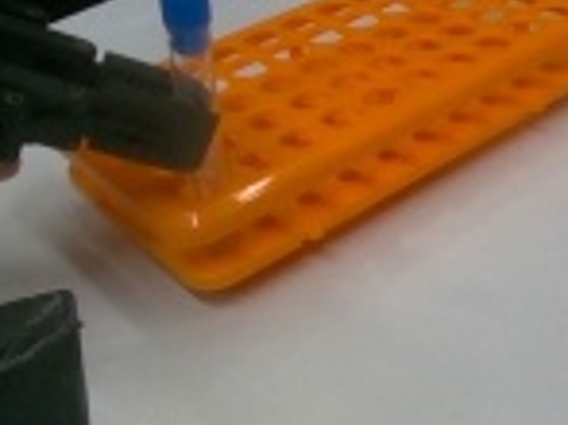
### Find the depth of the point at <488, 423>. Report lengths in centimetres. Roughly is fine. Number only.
27

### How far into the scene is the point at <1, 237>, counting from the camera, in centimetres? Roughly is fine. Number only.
40

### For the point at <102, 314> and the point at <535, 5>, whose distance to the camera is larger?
point at <535, 5>

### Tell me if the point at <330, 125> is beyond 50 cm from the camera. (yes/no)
No

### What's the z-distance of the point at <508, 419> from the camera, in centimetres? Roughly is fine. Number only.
27

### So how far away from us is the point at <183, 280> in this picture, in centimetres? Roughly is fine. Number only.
33

